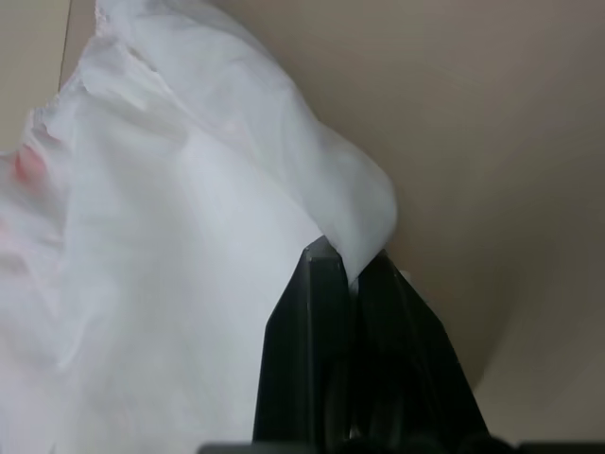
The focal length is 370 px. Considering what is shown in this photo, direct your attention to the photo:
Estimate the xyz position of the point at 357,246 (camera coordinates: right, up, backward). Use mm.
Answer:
(11, -4, -71)

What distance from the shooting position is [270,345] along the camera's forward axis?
0.203 feet

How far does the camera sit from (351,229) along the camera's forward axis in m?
0.072

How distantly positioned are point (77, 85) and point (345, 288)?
8.59 inches

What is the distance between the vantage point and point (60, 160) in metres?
0.220

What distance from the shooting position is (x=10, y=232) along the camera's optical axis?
0.226m

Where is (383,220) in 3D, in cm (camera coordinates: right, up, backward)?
(1.7, 0.1, -7.5)

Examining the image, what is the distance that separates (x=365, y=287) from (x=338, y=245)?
0.010m

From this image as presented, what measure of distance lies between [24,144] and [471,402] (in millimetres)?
297

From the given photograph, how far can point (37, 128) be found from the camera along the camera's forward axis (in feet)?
0.779

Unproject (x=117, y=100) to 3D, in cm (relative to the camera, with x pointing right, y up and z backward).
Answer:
(-9.3, 6.5, -18.6)

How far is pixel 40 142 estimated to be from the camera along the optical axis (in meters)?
0.231

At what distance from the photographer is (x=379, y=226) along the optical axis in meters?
0.074

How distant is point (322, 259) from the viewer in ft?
0.225

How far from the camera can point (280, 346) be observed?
61 mm
